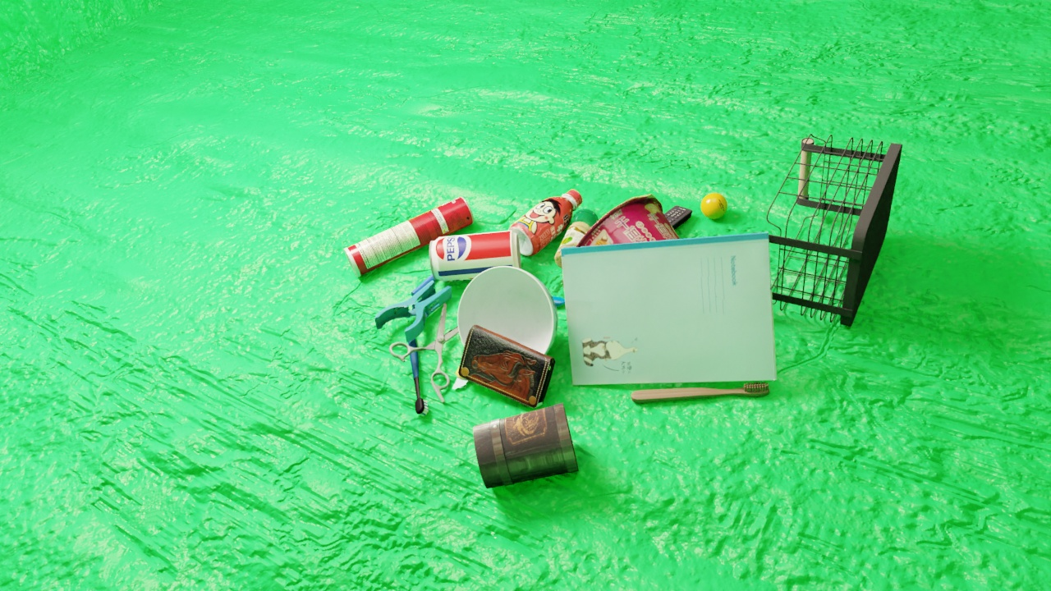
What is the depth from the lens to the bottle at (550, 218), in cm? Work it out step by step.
Edge pixels: (518, 246), (581, 194)
Real size across the line of sight: about 13.0 cm
Apparent size = sqrt((581 - 518)^2 + (246 - 194)^2) = 82 px
Focal length: about 750 px
Depth = focal length * real size / apparent size = 750 * 13.0 / 82 = 118.9 cm
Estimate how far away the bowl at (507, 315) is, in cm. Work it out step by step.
Edge pixels: (457, 313), (556, 313)
Real size across the line of sight: about 13.4 cm
Apparent size = 556 - 457 = 99 px
Depth = focal length * real size / apparent size = 750 * 13.4 / 99 = 101.5 cm
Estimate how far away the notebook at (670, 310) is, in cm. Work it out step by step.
Edge pixels: (565, 306), (772, 306)
Real size across the line of sight: about 25.6 cm
Apparent size = 772 - 565 = 207 px
Depth = focal length * real size / apparent size = 750 * 25.6 / 207 = 92.8 cm
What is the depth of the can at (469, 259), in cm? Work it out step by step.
Edge pixels: (430, 261), (519, 252)
Real size across the line of sight: about 13.7 cm
Apparent size = sqrt((519 - 430)^2 + (261 - 252)^2) = 89 px
Depth = focal length * real size / apparent size = 750 * 13.7 / 89 = 115.4 cm
